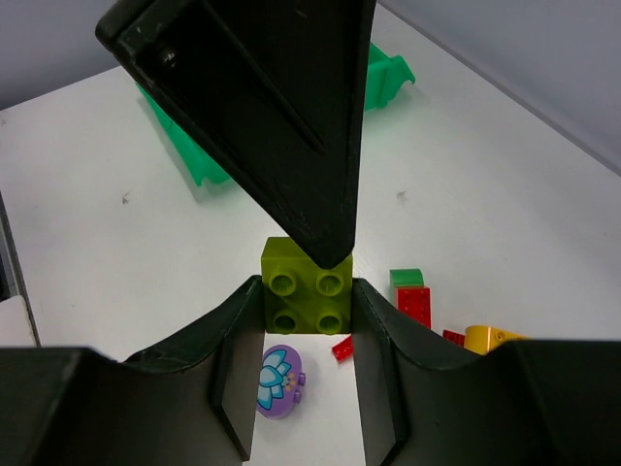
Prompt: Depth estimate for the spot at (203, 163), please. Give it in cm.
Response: About 45.4 cm

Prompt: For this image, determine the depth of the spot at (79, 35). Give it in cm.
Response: About 60.7 cm

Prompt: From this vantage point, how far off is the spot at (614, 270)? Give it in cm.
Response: About 42.3 cm

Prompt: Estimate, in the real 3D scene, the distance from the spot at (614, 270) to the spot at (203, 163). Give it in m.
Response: About 0.485 m

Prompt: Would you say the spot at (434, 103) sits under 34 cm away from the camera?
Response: No

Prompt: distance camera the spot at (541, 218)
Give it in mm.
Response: About 461 mm

